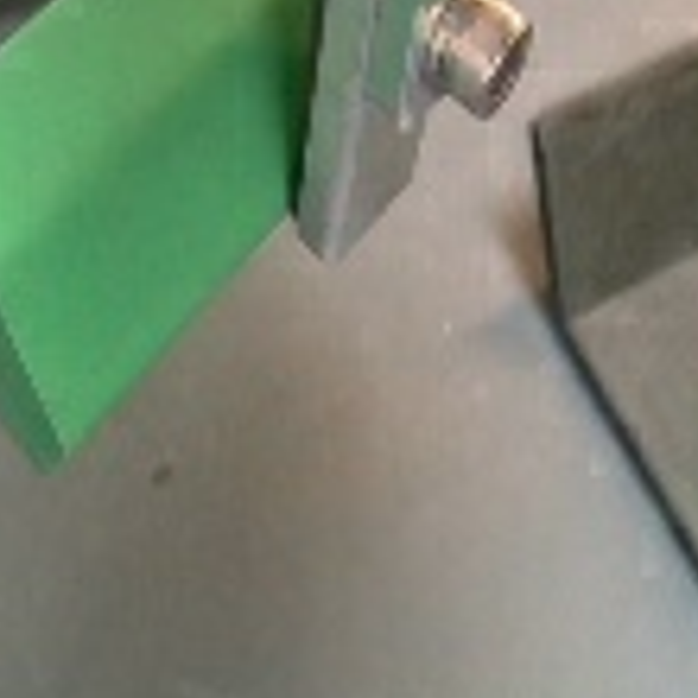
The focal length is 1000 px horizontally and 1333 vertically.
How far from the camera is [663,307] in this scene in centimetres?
27.5

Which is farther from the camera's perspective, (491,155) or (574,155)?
(491,155)

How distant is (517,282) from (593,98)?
1.66 inches

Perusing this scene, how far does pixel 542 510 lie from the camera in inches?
9.98

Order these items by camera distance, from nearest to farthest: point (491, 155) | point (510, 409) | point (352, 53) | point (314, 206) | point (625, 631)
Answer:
point (352, 53), point (314, 206), point (625, 631), point (510, 409), point (491, 155)

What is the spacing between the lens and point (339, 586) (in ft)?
0.781

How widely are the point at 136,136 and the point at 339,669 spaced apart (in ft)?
0.415

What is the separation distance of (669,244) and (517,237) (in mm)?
38

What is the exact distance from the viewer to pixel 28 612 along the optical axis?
22.4cm

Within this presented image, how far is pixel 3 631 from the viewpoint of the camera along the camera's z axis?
0.221 metres

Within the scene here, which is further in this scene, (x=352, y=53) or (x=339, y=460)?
(x=339, y=460)

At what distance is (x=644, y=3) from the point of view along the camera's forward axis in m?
0.334

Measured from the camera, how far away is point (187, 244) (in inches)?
5.58

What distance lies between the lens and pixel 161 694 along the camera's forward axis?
0.726 feet

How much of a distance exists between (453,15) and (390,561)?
13.7cm

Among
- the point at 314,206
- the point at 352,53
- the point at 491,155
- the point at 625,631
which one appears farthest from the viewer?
the point at 491,155

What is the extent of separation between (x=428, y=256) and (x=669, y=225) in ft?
0.203

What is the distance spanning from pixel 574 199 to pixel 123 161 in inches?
6.22

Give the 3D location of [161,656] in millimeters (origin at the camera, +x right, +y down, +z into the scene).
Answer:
(-43, 52, 225)

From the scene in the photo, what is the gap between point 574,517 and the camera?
254mm

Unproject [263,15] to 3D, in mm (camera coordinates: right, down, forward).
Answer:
(-12, -36, 143)

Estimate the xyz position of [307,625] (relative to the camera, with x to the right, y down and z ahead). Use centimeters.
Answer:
(-1.0, 4.7, 23.3)
